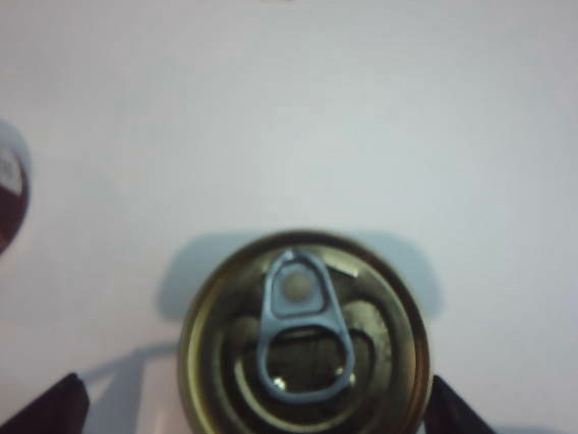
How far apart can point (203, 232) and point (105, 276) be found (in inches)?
1.33

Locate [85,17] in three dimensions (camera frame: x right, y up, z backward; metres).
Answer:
(-0.080, 0.079, -0.185)

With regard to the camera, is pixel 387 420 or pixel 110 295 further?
pixel 110 295

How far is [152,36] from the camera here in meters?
0.179

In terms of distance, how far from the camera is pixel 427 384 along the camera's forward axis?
0.311 feet

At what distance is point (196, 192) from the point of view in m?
0.156

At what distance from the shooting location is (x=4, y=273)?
0.155 meters

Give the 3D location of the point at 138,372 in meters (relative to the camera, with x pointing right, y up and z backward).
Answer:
(-0.045, -0.046, -0.140)

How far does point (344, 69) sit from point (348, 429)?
0.119 metres

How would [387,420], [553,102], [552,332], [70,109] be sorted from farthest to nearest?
1. [70,109]
2. [553,102]
3. [552,332]
4. [387,420]

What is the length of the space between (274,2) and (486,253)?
12.0 centimetres

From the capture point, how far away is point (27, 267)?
154mm

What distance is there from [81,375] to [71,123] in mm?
88

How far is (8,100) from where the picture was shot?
0.177m

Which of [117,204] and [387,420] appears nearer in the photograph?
[387,420]

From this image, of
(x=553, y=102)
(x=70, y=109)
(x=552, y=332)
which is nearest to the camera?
(x=552, y=332)

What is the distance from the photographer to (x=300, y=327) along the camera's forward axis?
0.338ft

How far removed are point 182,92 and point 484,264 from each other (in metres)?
0.118

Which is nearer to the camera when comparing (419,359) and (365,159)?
(419,359)

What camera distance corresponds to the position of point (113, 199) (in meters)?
0.159

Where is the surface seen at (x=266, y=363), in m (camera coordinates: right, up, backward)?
(-0.005, -0.032, -0.102)

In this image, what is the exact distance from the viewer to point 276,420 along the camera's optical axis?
3.86 inches

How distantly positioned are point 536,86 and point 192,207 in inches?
4.82
